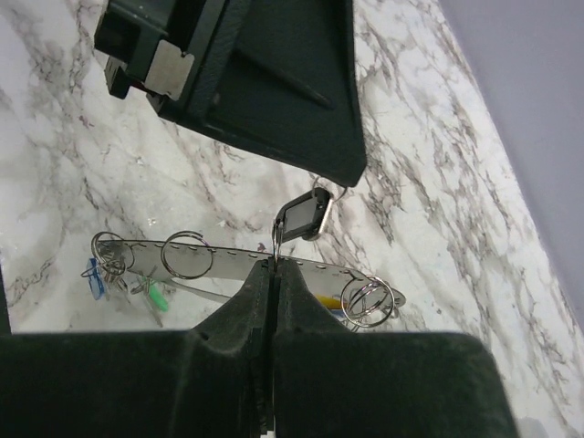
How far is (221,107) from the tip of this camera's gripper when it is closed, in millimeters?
72

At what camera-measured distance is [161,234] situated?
1.059 ft

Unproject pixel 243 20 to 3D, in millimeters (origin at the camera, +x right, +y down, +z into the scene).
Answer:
(-13, -49, 87)

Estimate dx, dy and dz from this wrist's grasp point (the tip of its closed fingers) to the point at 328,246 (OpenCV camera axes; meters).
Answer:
(0.043, 0.009, 0.249)

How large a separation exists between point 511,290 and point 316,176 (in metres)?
0.346

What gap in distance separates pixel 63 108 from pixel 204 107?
29.8cm

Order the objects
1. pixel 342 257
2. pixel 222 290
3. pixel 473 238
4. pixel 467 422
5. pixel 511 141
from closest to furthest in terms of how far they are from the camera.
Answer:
pixel 467 422
pixel 222 290
pixel 342 257
pixel 473 238
pixel 511 141

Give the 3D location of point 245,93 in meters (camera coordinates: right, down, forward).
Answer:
(-0.014, -0.038, 0.105)

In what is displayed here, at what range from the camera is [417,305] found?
0.432 metres

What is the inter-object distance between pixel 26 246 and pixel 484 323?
0.518 m

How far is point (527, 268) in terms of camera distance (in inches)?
21.78

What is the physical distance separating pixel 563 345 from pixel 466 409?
0.669 meters

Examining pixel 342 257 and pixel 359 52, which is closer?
pixel 342 257

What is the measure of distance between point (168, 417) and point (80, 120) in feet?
1.174

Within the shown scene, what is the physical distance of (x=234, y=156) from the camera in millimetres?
379

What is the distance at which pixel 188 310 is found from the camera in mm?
314

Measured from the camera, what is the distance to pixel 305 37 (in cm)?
10.8

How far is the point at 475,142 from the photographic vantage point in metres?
0.589

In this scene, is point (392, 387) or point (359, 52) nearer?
point (392, 387)

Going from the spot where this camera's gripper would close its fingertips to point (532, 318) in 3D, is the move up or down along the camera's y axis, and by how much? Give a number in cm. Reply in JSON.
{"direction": "down", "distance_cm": 12.3}

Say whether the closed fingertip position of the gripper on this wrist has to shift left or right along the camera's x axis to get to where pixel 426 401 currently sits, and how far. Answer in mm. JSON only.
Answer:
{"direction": "right", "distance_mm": 17}

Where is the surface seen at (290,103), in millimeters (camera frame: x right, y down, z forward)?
(-1, -38, 115)

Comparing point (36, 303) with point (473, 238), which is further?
point (473, 238)

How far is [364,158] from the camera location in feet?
0.466

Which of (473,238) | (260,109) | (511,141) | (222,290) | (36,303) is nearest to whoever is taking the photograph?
(260,109)

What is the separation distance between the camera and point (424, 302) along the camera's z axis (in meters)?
0.438

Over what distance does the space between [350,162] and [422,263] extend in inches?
13.99
